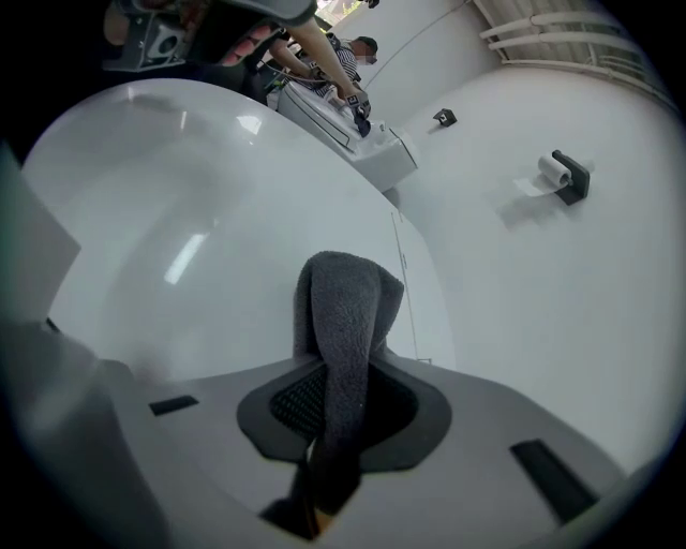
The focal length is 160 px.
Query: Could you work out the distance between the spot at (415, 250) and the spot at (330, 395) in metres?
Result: 0.347 metres
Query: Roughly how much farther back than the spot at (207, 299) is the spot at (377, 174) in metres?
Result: 0.604 metres
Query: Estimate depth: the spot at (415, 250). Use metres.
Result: 0.357 metres
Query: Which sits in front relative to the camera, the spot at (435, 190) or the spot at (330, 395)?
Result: The spot at (330, 395)
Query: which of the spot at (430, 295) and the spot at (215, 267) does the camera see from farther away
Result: The spot at (430, 295)
